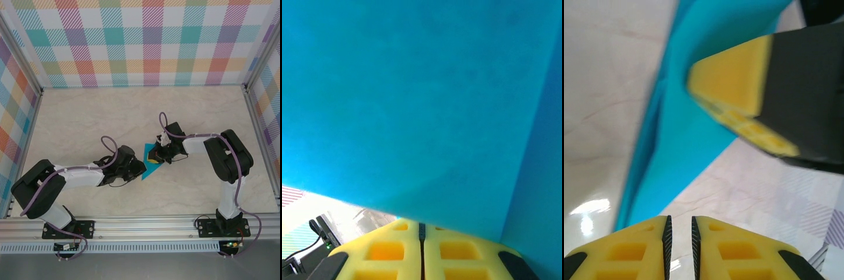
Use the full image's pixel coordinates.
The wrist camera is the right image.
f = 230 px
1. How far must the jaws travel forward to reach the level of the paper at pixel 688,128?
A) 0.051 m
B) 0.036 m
A) 0.051 m
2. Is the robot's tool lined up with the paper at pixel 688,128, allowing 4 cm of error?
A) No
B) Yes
B) Yes
